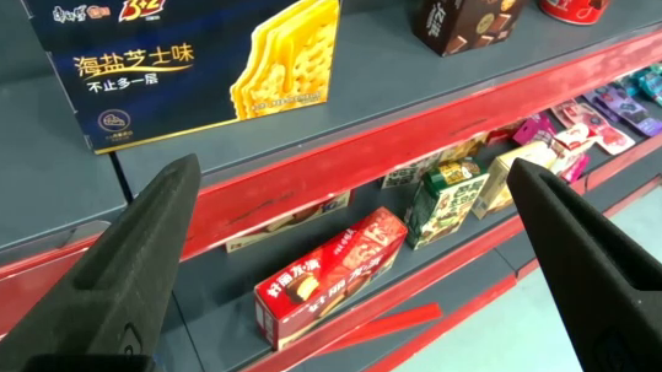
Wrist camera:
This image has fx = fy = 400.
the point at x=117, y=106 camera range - 22.4 centimeters
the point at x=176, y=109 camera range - 24.3 centimeters
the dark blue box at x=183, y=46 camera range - 21.5 centimeters
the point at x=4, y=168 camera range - 22.9 centimeters
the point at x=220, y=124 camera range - 26.8 centimeters
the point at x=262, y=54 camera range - 24.1 centimeters
